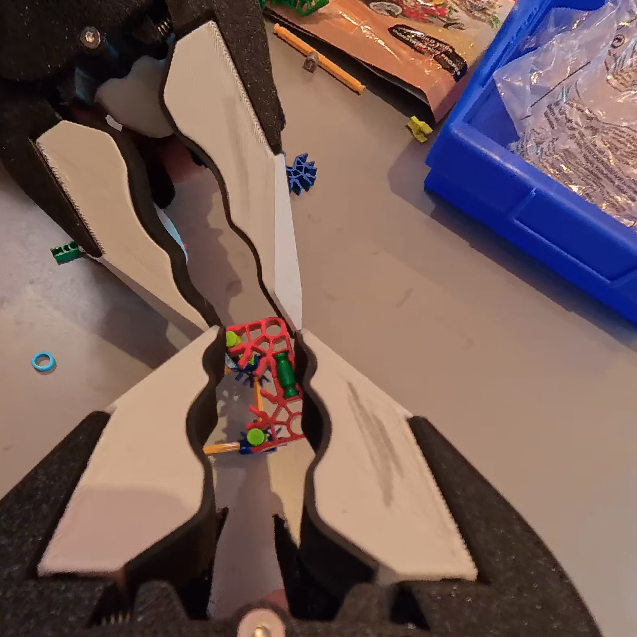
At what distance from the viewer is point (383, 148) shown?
0.33m

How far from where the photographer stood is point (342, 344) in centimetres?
23.1

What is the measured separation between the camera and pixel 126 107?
15.3 centimetres

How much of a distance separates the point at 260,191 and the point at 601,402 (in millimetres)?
249

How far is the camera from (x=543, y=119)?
0.31m

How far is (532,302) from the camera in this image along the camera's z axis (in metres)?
0.29

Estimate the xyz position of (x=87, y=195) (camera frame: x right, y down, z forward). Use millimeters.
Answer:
(-80, -41, 136)

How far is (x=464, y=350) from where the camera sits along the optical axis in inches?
10.08

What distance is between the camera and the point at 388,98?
0.36 metres

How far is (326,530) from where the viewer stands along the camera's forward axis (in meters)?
0.07

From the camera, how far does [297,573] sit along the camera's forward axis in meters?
0.16

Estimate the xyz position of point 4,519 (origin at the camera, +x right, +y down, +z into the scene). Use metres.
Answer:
(-0.054, 0.035, 0.058)

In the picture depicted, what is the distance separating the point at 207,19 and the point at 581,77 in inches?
11.26

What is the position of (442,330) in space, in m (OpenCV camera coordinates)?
(0.073, 0.011, 0.259)
